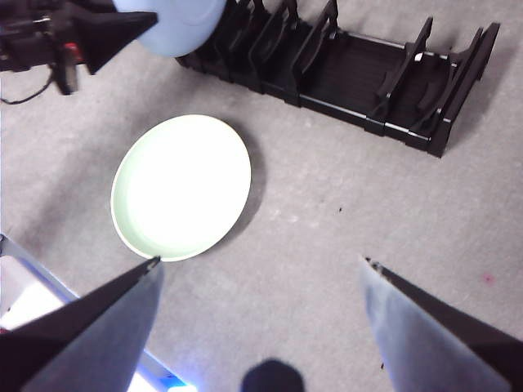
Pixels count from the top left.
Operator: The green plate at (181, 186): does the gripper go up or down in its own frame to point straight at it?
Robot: Down.
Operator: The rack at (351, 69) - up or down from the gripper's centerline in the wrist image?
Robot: Up.
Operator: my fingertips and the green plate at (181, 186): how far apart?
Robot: Around 38.6 centimeters.
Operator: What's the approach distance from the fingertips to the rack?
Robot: Around 37.9 centimeters.
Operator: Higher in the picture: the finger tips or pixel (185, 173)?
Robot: Pixel (185, 173).
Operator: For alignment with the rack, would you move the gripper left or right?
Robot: Right.
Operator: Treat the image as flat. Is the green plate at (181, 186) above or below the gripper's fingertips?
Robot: Above.
